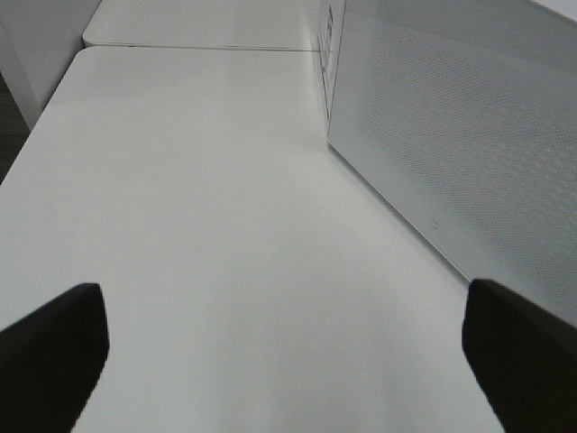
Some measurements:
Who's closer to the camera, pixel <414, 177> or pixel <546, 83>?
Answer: pixel <546, 83>
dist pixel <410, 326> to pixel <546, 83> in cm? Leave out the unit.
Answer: 19.0
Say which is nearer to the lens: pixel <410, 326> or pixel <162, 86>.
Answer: pixel <410, 326>
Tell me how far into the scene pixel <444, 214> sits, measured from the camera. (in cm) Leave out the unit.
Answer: 37.2
